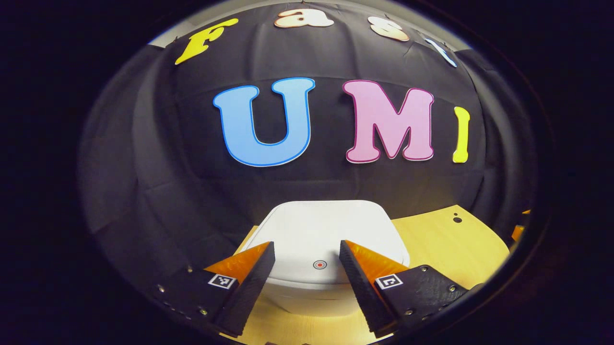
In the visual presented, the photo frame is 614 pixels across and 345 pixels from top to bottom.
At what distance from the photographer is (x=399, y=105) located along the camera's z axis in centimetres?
39.5

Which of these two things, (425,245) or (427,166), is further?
(427,166)

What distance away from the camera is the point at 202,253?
59.0cm

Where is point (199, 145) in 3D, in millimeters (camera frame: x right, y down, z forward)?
(-414, -139, 467)

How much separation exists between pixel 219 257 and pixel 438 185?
4.029ft

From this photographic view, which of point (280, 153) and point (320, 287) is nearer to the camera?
point (320, 287)

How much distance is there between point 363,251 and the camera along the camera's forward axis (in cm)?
11.8

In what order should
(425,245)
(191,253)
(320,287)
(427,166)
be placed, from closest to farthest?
(320,287) → (425,245) → (427,166) → (191,253)

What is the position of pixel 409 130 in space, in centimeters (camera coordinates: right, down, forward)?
(35.4, -18.7, 42.3)

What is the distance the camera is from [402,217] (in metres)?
0.607

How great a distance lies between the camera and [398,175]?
502 millimetres

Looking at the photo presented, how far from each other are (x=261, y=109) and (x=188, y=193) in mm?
513

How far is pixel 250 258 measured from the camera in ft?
0.353

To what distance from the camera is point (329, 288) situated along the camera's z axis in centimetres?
11.6

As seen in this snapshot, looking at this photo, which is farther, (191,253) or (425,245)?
(191,253)

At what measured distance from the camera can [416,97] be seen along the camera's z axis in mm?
371

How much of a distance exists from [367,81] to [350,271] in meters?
0.542

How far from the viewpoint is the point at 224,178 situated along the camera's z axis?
20.40 inches

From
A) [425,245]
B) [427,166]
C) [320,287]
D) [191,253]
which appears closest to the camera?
[320,287]

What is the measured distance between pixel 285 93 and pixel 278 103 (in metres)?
0.042

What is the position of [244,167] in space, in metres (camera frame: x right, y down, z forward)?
(-0.220, -0.040, 0.499)

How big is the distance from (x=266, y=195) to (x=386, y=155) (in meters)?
0.456

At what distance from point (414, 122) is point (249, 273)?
1.992 ft
